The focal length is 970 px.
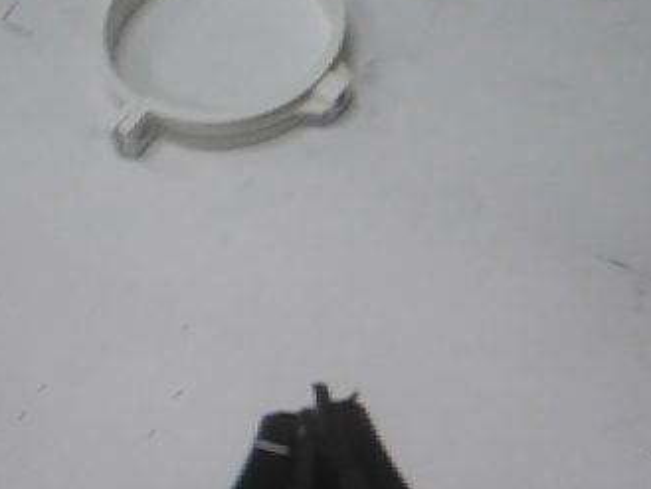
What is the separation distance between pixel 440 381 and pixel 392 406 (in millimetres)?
23

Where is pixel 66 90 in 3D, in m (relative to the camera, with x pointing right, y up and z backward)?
(-0.127, 0.076, -0.472)

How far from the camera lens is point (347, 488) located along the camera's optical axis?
9.2 cm

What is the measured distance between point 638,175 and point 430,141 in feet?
0.310

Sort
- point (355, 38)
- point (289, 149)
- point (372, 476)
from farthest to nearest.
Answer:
point (355, 38)
point (289, 149)
point (372, 476)

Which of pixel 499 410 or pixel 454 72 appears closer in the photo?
pixel 499 410

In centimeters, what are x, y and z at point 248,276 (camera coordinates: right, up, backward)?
(-3.4, -1.4, -42.2)

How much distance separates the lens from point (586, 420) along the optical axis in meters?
0.390

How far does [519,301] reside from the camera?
1.363 feet

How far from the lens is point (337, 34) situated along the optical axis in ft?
1.531

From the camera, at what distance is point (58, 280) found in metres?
0.421

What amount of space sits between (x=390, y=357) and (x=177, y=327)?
9.0 cm

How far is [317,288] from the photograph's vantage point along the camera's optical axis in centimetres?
41.9

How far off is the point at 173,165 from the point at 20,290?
3.49 inches

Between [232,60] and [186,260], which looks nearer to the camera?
[186,260]

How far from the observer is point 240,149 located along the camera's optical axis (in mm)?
455

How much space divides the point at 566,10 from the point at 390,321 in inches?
7.71

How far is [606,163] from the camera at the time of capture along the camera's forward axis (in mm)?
449

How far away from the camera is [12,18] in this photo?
0.496 m

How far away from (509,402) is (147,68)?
9.28 inches

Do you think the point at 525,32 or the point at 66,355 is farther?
the point at 525,32

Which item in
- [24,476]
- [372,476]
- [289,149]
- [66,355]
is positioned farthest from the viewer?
[289,149]

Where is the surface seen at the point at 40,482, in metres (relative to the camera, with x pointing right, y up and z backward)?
(-0.110, -0.092, -0.378)
